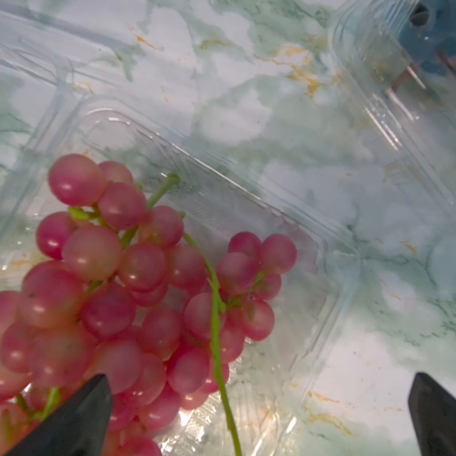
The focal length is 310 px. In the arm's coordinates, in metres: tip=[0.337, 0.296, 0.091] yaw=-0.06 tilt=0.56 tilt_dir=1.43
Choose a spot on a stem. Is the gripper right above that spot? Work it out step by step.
Stem: pixel (215, 282)
Spot straight below the gripper: (247, 343)
Gap right in the image ≈ -0.015 m
Gap up in the image ≈ 0.027 m
Image right, in the arm's axes = (cos(yaw), sin(yaw)) = (cos(-0.06), sin(-0.06)) = (0.998, -0.060)
Image up, in the arm's axes = (-sin(yaw), cos(yaw)) = (0.060, 0.998)
Move = gap right * image right + gap up * image up = -0.015 * (0.998, -0.060) + 0.027 * (0.060, 0.998) = (-0.013, 0.028) m
Goal = tip + move = (0.337, 0.296) + (-0.013, 0.028) = (0.324, 0.324) m
Distance to move = sqrt((-0.013)^2 + 0.028^2) = 0.031 m
Lined up (within 0.02 m)? 0.031 >= 0.02, so no
